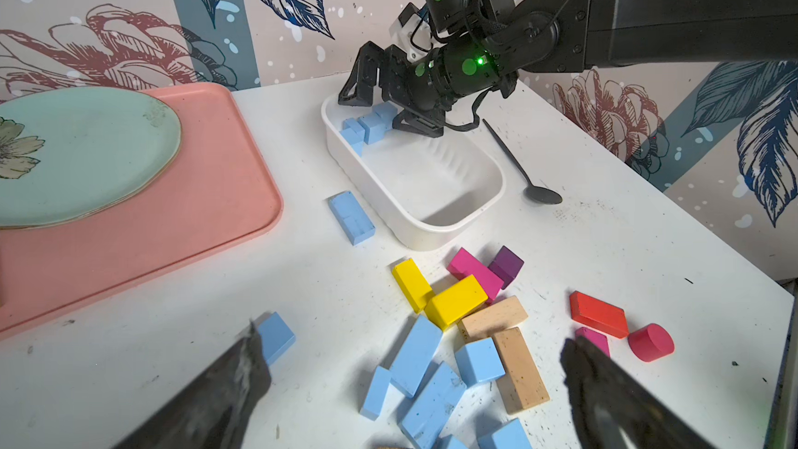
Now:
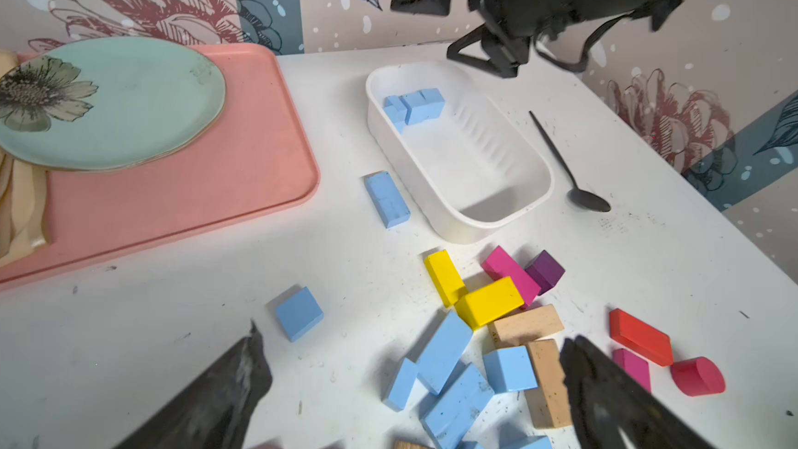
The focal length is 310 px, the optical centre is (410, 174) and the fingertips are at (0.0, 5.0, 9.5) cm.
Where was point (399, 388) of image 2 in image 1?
[374, 396]
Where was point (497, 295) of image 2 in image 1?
[462, 293]
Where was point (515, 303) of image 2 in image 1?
[479, 299]
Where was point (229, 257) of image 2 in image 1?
[195, 294]
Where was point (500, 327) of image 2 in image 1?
[468, 324]
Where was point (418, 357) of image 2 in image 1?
[391, 364]
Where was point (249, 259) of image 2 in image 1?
[216, 293]
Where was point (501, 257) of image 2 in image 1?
[465, 258]
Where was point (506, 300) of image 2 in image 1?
[470, 297]
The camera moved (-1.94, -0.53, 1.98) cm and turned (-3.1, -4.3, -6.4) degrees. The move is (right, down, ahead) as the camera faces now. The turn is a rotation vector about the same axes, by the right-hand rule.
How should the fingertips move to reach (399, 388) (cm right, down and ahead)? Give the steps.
In image 1: (374, 396)
Lens distortion: small
Corrected for the turn = (374, 396) rotated by (3.1, 4.3, 6.4) degrees = (376, 366)
Parallax in x = 376 - 399 = -23 px
Pixels from centre = 376 - 410 = -34 px
Depth = (focal length * move right - pixels from centre * move ahead) / parallax = (310 * (-1.94) - (-34) * 1.98) / (-23) = (-601.4 - (-67.32)) / (-23) = -534.08 / (-23) = 23.2 cm
Right of the camera ≈ -0.8 cm
Down from the camera ≈ 15.0 cm
Offset = (right, down, depth) - fingertips = (-0.8, 15.0, 23.2) - (0.0, 5.0, 9.5) = (-0.8, 10.0, 13.7) cm
Is that point where the fingertips would close? no
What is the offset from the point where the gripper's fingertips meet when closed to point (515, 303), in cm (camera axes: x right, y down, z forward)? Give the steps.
In image 1: (479, 299)
Lens distortion: small
Corrected for the turn = (479, 299) rotated by (3.1, 4.3, 6.4) degrees = (489, 290)
Parallax in x = 489 - 515 = -26 px
Pixels from centre = 489 - 410 = 79 px
Depth = (focal length * move right - pixels from centre * move ahead) / parallax = (310 * (-1.94) - 79 * 1.98) / (-26) = (-601.4 - 156.42) / (-26) = -757.82 / (-26) = 29.1 cm
Right of the camera ≈ 9.8 cm
Down from the camera ≈ 11.4 cm
Offset = (right, down, depth) - fingertips = (9.8, 11.4, 29.1) - (0.0, 5.0, 9.5) = (9.8, 6.4, 19.6) cm
Is that point where the fingertips would close? no
